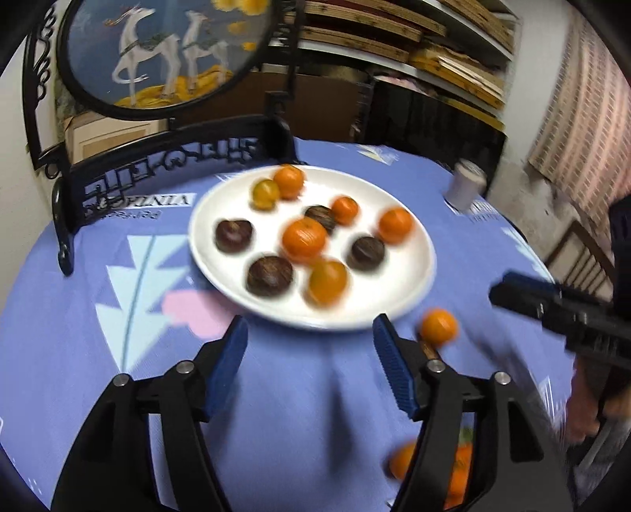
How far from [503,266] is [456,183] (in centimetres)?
18.2

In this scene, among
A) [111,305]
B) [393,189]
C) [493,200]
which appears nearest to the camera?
[111,305]

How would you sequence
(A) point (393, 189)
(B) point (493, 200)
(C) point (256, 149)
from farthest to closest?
1. (B) point (493, 200)
2. (A) point (393, 189)
3. (C) point (256, 149)

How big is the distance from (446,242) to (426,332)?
0.192m

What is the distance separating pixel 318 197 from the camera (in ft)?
1.076

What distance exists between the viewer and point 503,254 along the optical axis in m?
0.322

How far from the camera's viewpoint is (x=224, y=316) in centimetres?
18.8

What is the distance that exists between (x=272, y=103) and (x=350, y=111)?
2.615ft

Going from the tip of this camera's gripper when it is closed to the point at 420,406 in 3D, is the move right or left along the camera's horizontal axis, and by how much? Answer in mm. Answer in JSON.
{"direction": "right", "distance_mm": 34}

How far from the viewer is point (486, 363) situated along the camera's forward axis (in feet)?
0.597

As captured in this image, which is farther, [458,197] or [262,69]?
[262,69]

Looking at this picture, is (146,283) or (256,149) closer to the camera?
(146,283)

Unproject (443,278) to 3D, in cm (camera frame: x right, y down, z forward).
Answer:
(15.8, 2.6, 26.2)

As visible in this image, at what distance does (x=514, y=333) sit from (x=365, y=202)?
27.0cm

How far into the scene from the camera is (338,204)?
0.277 metres

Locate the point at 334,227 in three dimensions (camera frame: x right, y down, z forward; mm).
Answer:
(23, -33, 264)

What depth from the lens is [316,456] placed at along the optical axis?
120 mm

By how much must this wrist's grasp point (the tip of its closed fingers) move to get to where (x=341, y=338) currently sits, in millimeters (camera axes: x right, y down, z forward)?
(24, 32, 60)

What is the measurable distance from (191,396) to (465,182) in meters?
0.482

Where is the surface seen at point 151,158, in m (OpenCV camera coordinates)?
(-0.218, -0.134, 0.255)

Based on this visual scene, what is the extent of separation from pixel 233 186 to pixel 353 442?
0.290 metres

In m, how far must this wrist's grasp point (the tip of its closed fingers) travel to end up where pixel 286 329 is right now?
0.067

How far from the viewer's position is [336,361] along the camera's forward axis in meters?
0.175

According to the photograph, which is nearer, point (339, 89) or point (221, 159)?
point (221, 159)

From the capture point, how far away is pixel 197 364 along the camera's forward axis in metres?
0.078

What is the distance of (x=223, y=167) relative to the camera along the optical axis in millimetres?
354

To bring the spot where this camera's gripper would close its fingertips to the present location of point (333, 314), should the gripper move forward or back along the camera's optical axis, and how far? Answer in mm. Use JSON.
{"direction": "forward", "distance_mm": 66}
